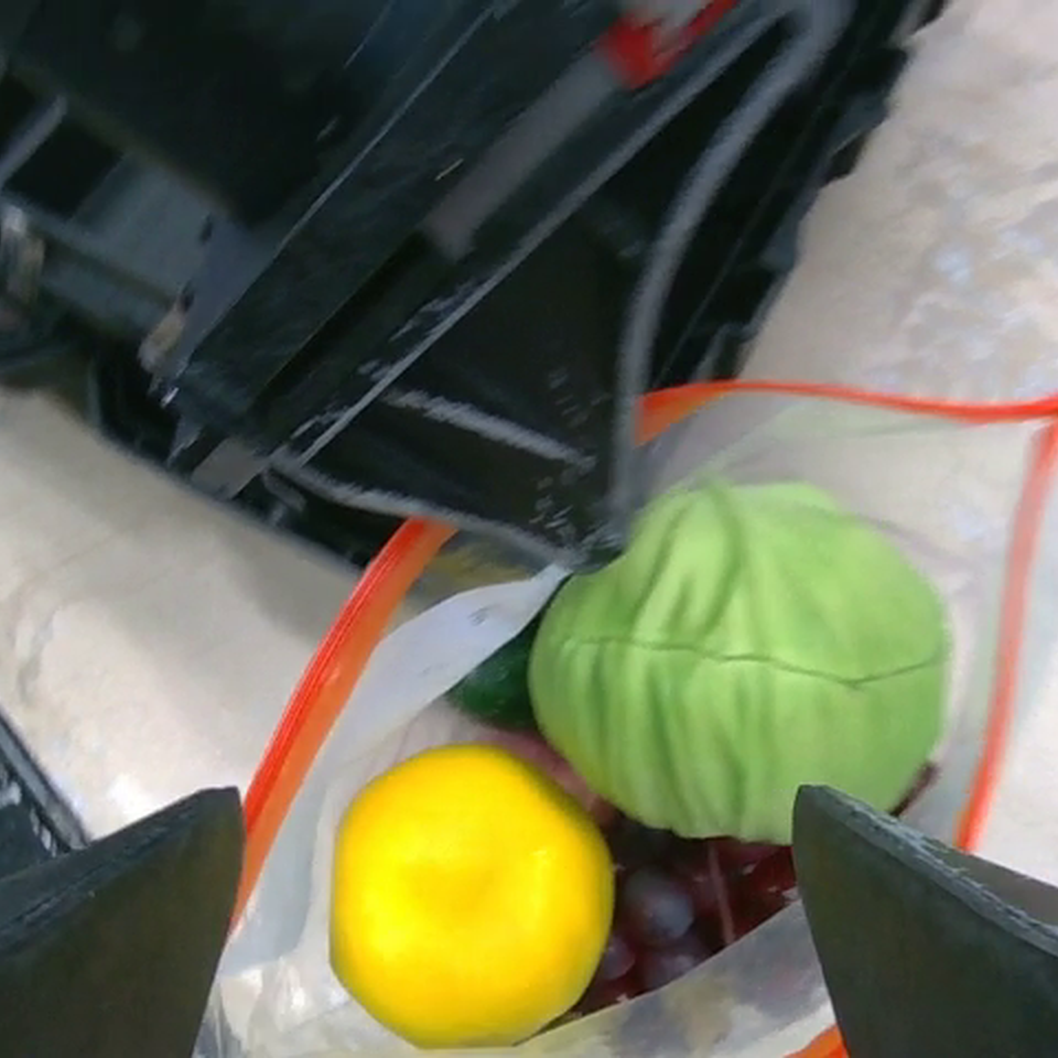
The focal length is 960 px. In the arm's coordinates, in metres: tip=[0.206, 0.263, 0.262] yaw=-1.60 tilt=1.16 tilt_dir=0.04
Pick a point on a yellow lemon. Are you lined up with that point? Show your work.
Yellow lemon: at (474, 869)
Going straight down, the gripper lands at: (576, 850)
Error right in the picture ≈ -0.024 m
Error up in the picture ≈ -0.005 m
Picture right, in the arm's axes = (cos(yaw), sin(yaw)) = (cos(-1.60), sin(-1.60)) = (-0.029, -1.000)
Picture up, in the arm's axes = (-sin(yaw), cos(yaw)) = (1.000, -0.029)
Move = error right × picture right + error up × picture up = -0.024 × (-0.029, -1.000) + (-0.005) × (1.000, -0.029) = (-0.004, 0.024) m
Goal = tip + move = (0.206, 0.263) + (-0.004, 0.024) = (0.202, 0.287) m
Distance to move = √((-0.004)² + 0.024²) = 0.024 m
Lined up (within 0.02 m)? 0.024 ≥ 0.02, so no
